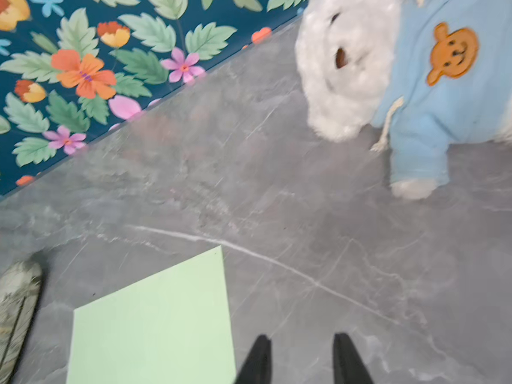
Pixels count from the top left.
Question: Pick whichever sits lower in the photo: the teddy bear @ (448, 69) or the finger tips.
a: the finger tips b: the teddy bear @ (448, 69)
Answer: a

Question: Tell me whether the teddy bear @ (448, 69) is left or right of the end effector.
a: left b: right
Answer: b

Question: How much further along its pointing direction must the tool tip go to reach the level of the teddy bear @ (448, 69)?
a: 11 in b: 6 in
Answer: b

